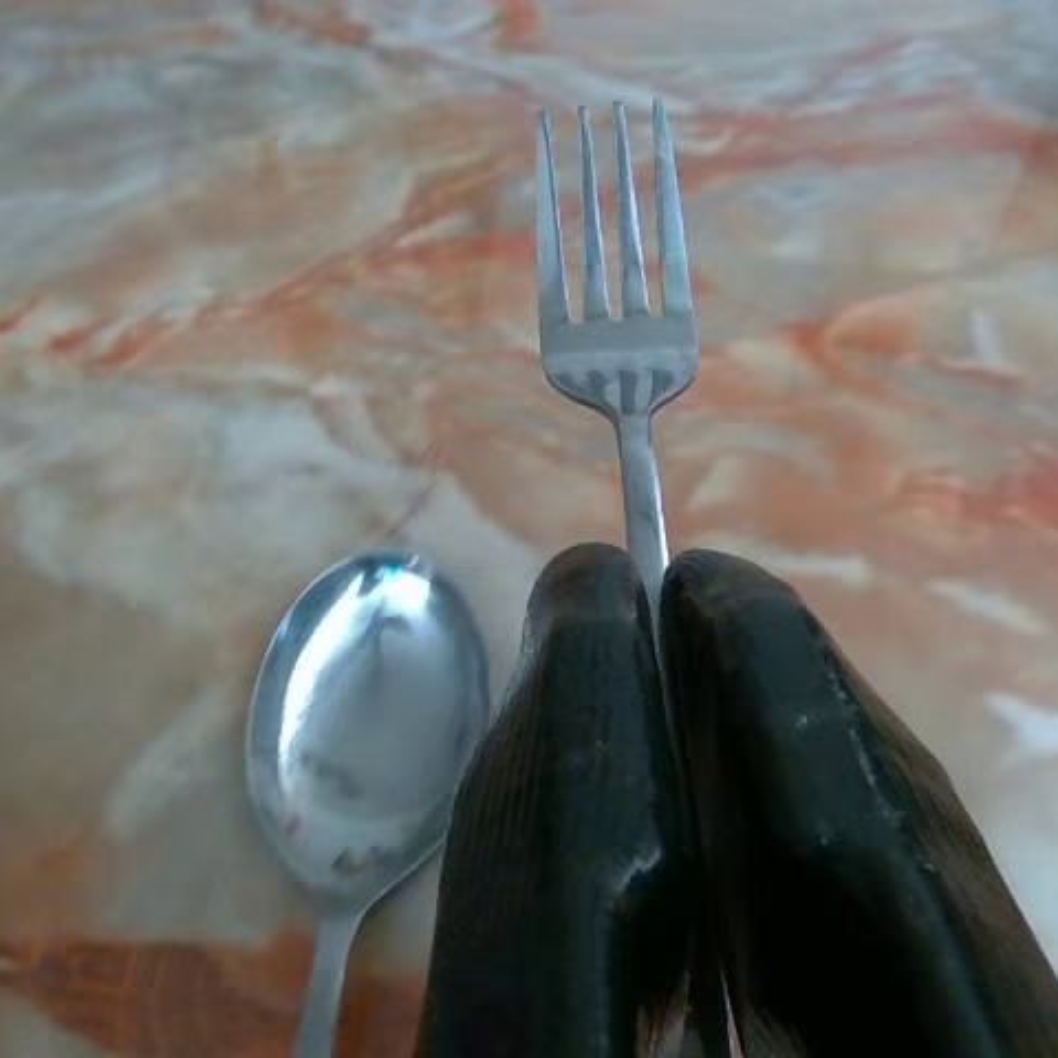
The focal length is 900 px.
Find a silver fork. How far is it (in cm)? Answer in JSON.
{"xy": [627, 364], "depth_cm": 13.7}
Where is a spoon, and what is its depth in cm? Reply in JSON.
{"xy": [371, 706], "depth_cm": 15.7}
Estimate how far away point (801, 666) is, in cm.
7.0
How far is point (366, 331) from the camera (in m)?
0.257
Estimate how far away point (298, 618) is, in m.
0.164
